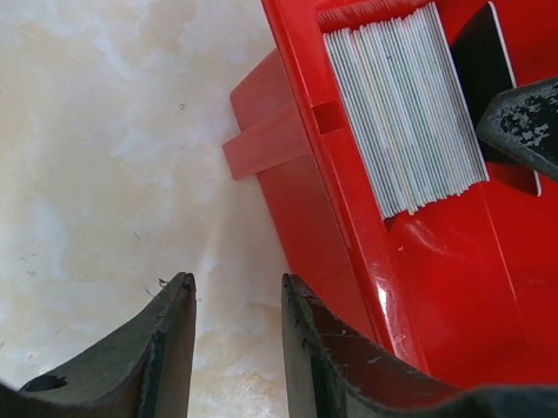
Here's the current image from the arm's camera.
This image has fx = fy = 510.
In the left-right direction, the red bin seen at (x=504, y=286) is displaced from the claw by 119 mm to the right.
